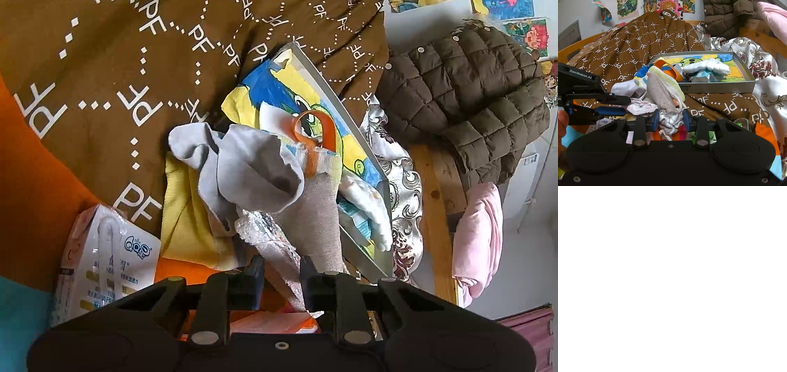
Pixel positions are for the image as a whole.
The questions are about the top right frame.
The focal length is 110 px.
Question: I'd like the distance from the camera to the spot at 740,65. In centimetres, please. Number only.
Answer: 32.4

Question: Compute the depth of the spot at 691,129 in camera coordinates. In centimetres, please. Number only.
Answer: 9.8

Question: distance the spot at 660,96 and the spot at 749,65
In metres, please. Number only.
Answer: 0.342

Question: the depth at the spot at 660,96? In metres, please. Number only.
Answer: 0.159

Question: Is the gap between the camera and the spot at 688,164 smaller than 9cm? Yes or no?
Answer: yes

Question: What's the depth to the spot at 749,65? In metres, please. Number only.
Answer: 0.307

